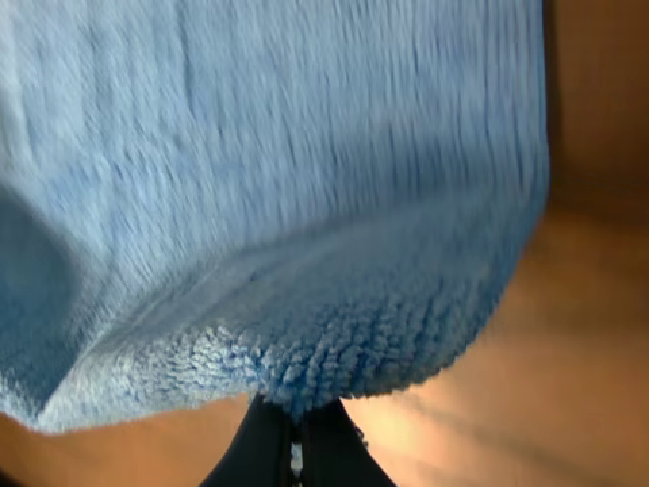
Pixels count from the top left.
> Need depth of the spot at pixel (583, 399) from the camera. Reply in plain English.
From the viewpoint of this photo, the spot at pixel (583, 399) is 5.5 in away.
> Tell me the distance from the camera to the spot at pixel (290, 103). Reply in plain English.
Judging by eye, the spot at pixel (290, 103) is 6.2 in from the camera.
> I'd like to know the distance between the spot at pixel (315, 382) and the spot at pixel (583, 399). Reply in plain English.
The real-world distance between the spot at pixel (315, 382) and the spot at pixel (583, 399) is approximately 4.0 in.
